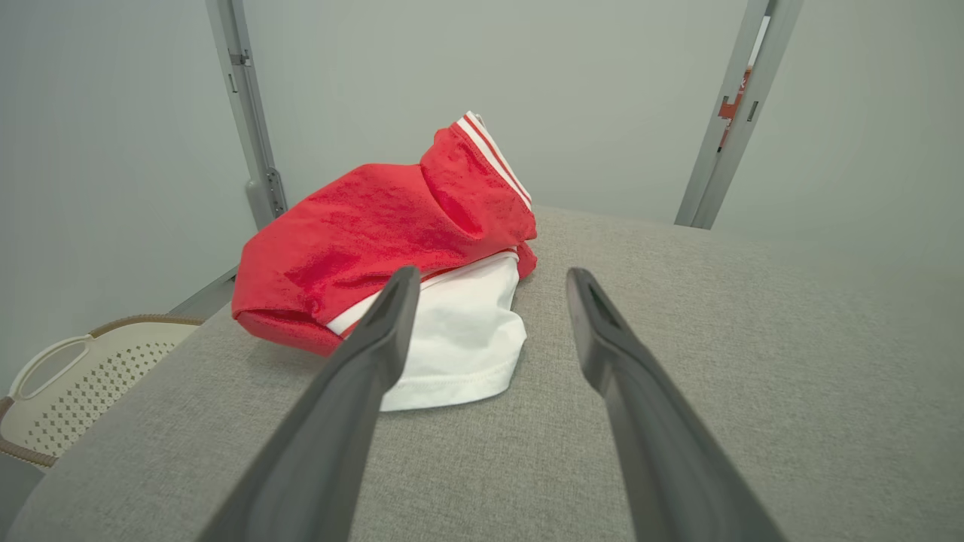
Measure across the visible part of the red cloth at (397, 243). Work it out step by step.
Physical span ≈ 21.5 cm
Opposite edges: (238, 321), (519, 184)
Span in the image = √((519 − 238)² + (321 − 184)²) = 313 px
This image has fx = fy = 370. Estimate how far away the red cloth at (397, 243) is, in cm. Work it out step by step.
Distance = focal length × physical span ÷ span in the image = 370 × 21.5 ÷ 313 = 25.4 cm
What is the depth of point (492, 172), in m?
0.29
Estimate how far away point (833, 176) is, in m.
0.65
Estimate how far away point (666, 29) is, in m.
0.61
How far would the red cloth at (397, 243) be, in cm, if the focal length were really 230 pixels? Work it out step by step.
Distance = focal length × physical span ÷ span in the image = 230 × 21.5 ÷ 313 = 15.8 cm
